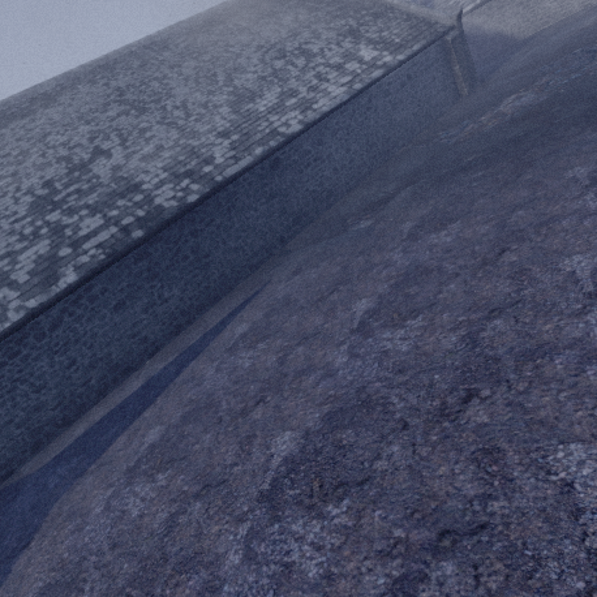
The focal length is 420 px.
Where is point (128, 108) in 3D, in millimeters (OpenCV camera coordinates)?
(-6182, -6797, 14980)

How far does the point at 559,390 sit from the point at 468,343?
1.37 meters

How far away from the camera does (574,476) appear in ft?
11.9

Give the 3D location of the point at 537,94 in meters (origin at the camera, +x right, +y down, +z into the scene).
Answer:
(7.54, -6.45, 14.50)

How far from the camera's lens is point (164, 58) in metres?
17.3

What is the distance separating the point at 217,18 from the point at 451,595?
22.7 m

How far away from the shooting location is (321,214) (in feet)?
51.1

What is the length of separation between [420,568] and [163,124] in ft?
48.7

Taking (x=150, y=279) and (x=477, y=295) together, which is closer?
(x=477, y=295)

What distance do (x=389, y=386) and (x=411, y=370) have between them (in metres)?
0.37

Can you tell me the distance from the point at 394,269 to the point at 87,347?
7918 mm

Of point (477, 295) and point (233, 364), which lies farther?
point (233, 364)

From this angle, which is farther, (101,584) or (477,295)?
(477,295)

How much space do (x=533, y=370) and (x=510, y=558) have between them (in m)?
2.15

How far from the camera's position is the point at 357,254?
409 inches

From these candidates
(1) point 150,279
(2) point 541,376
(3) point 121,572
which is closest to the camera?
(2) point 541,376

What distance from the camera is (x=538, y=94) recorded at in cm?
1442

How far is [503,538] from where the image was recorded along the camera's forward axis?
3.42 metres

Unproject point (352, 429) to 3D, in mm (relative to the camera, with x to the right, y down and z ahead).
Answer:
(670, 1681, 5298)

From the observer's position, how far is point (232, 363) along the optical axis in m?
8.67

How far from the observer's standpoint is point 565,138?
33.2 feet

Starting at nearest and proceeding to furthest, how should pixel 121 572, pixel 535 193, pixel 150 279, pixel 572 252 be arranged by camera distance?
1. pixel 121 572
2. pixel 572 252
3. pixel 535 193
4. pixel 150 279

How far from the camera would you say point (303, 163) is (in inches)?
593
